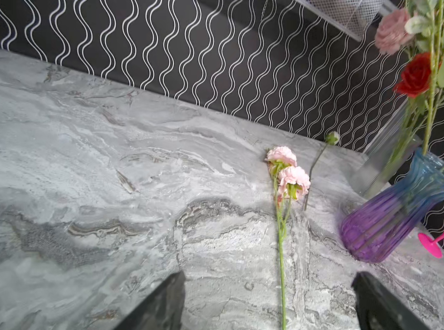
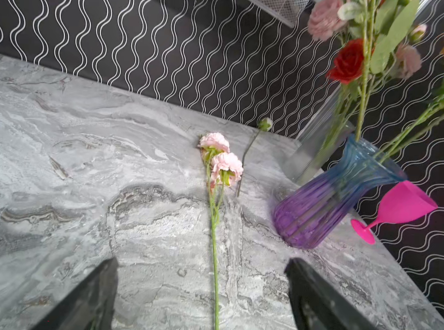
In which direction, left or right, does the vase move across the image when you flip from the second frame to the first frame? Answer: Right
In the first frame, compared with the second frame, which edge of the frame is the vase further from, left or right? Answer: Left
